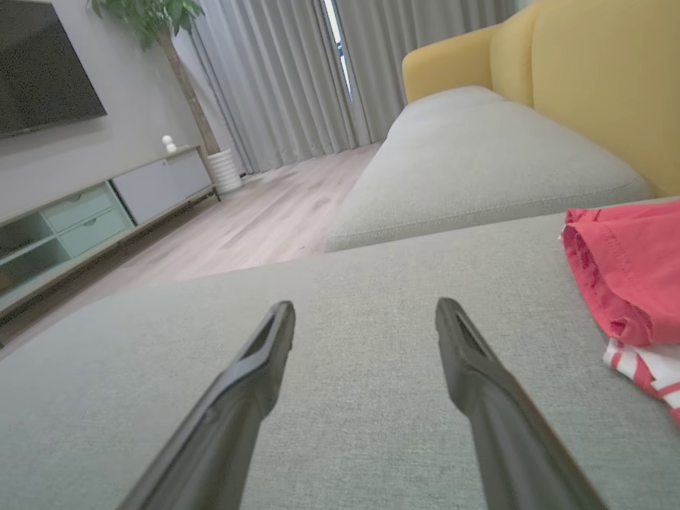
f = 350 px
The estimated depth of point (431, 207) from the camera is 59 centimetres.
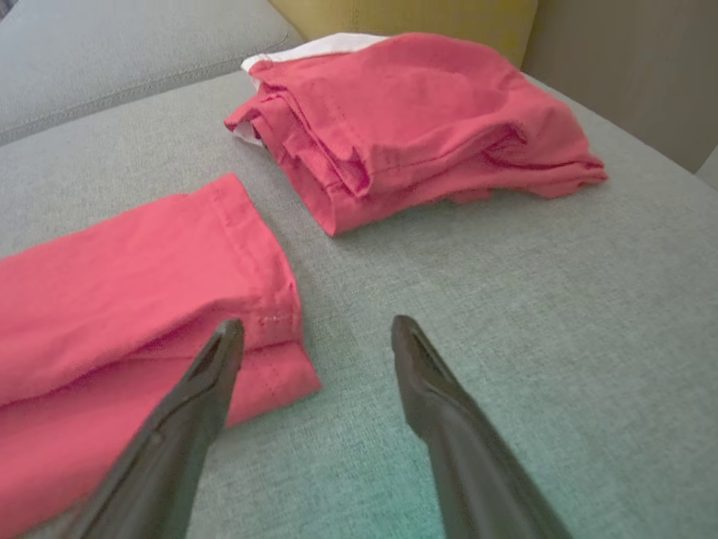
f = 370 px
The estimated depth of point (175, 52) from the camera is 46 centimetres.
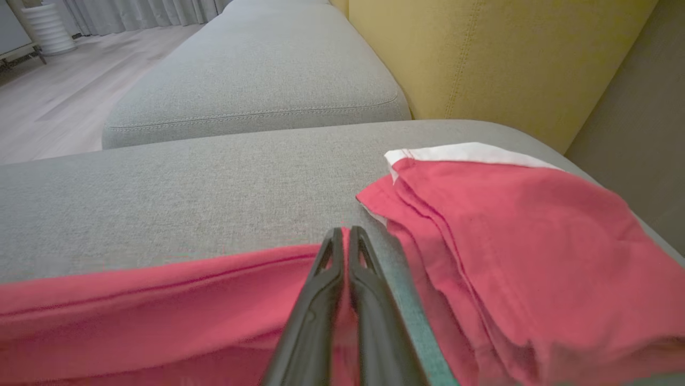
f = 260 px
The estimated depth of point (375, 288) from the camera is 7 centimetres.
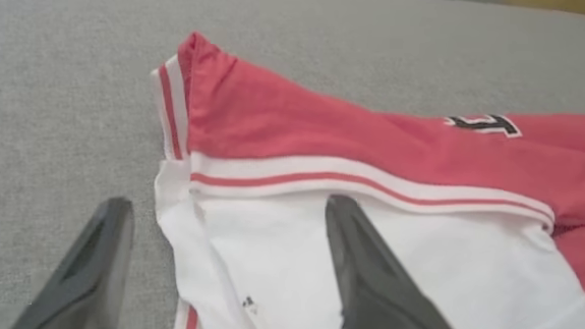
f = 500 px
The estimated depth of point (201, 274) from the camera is 18 centimetres.
